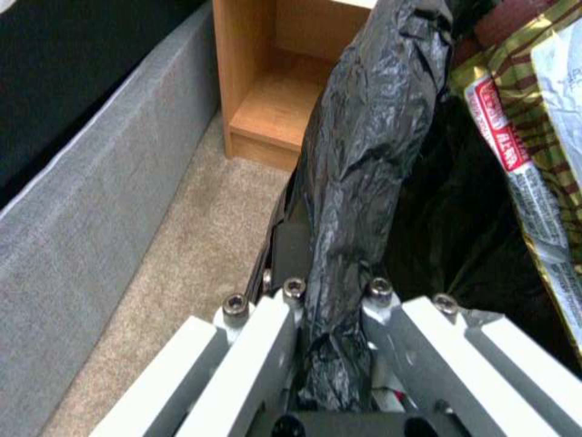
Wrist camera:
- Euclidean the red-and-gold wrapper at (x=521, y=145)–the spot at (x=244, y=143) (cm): 56.8
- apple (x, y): Not found
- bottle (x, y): Not in this picture
